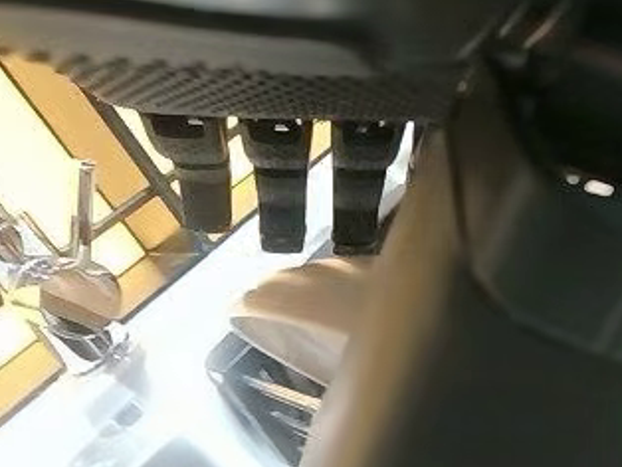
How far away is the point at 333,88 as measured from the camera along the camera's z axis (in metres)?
0.074

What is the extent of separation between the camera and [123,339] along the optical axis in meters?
0.414

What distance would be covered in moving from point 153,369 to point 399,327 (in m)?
0.378

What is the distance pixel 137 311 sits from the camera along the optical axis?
16.72 inches

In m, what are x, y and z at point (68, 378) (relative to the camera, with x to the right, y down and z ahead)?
(-0.155, 0.095, 0.393)

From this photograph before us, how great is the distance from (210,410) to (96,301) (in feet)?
0.365

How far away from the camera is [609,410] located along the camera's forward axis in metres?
0.059

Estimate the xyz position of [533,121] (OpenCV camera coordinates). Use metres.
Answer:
(0.021, -0.010, 0.056)

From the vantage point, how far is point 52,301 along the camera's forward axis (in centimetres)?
39.6

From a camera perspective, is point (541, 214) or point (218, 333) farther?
point (218, 333)

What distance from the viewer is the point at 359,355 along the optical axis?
0.234 ft

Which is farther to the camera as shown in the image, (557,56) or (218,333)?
(218,333)

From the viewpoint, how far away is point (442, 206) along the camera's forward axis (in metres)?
0.060

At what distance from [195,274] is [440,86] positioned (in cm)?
39.9

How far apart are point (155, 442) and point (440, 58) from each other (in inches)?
15.72

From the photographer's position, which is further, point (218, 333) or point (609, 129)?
point (218, 333)

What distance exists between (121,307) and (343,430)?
35.9 cm

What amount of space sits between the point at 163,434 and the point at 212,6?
39.9cm

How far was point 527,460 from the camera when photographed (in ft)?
0.204

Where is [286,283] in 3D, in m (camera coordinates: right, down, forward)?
(-0.005, 0.011, 0.129)

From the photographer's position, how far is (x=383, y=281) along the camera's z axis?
0.069 metres
